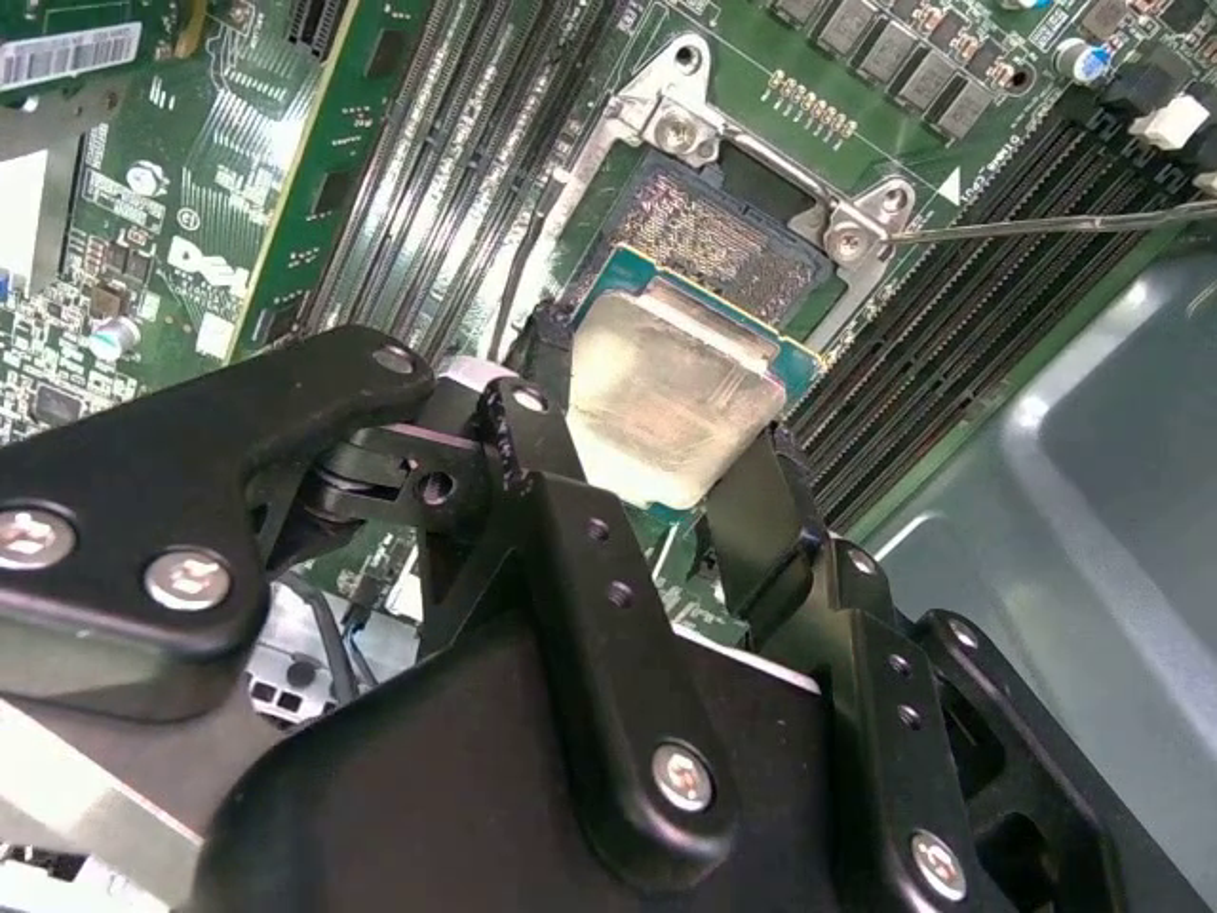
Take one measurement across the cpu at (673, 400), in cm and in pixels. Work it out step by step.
True size: about 4.1 cm
Edges: (573, 341), (748, 444)
Size in pixels = sqrt((748 - 573)^2 + (444 - 341)^2) = 203 px
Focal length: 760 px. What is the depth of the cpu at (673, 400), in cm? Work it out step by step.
Depth = focal length * true size / size in pixels = 760 * 4.1 / 203 = 15.3 cm
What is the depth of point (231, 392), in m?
0.082
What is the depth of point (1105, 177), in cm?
16.3
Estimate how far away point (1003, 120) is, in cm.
15.9
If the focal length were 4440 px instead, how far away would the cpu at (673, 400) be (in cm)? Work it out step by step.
Depth = focal length * true size / size in pixels = 4440 * 4.1 / 203 = 89.7 cm
